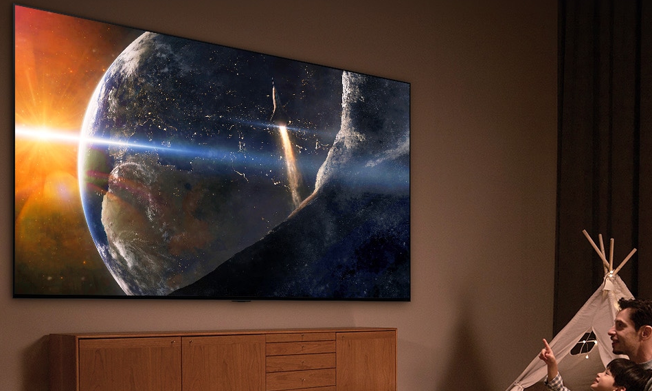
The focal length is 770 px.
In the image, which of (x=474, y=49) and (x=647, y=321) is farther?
(x=474, y=49)

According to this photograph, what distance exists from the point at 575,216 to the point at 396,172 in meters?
1.77

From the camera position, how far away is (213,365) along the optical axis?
12.3 feet

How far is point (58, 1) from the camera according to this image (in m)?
3.77

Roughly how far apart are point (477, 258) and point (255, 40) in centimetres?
229

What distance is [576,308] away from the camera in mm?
5877

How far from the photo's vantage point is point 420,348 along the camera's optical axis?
5159 millimetres

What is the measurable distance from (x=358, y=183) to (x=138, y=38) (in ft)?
5.28

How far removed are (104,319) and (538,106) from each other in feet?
12.7

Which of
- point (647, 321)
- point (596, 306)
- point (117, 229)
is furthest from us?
point (596, 306)

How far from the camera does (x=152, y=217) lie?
12.9 ft

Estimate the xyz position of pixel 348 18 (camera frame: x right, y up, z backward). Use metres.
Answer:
(0.14, 1.12, -4.97)

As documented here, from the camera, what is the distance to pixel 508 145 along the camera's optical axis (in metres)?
5.88

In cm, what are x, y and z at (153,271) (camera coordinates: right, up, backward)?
(-88, -39, -393)

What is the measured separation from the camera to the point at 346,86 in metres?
4.86

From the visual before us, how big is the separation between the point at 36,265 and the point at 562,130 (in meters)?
4.23

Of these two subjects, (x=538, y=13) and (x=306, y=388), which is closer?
(x=306, y=388)

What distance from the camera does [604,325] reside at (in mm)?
4475

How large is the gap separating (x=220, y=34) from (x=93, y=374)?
199 cm

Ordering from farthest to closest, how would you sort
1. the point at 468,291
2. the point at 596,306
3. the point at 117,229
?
the point at 468,291 → the point at 596,306 → the point at 117,229

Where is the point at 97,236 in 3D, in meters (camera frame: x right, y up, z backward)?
(-1.11, -0.20, -3.76)

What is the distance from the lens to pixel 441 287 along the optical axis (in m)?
5.33
